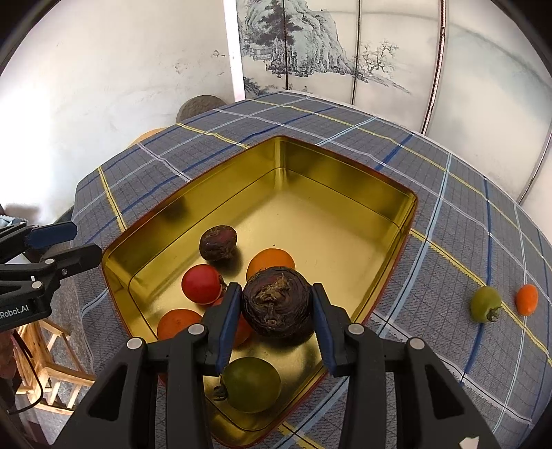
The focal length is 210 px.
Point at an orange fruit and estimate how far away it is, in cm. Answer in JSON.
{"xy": [269, 258], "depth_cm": 15.1}
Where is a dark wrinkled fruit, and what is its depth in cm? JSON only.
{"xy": [217, 242], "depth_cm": 16.5}
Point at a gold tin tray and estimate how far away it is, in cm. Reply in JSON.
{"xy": [342, 219], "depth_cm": 21.0}
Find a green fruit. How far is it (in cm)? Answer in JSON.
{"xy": [250, 382], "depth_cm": 9.6}
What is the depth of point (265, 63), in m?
1.138
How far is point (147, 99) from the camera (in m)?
1.092
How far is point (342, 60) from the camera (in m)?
0.795
